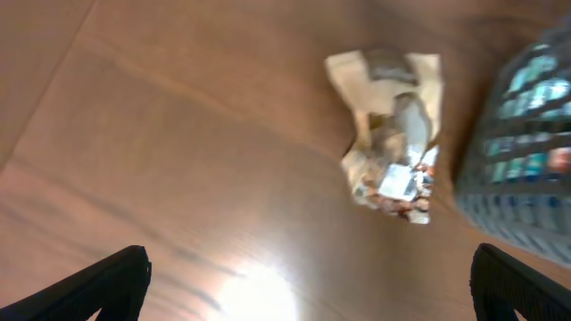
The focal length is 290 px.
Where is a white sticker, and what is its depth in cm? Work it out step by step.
Location: (397, 188)
Endpoints: (396, 198), (402, 165)
Span in pixels = sqrt((402 - 396)**2 + (198 - 165)**2) = 34 px
True span ~ 4.1 cm
Distance = focal length * true span / span in pixels = 290 * 4.1 / 34 = 35.0 cm
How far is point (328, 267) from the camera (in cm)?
37.4
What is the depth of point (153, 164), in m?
0.401
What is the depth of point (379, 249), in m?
0.374
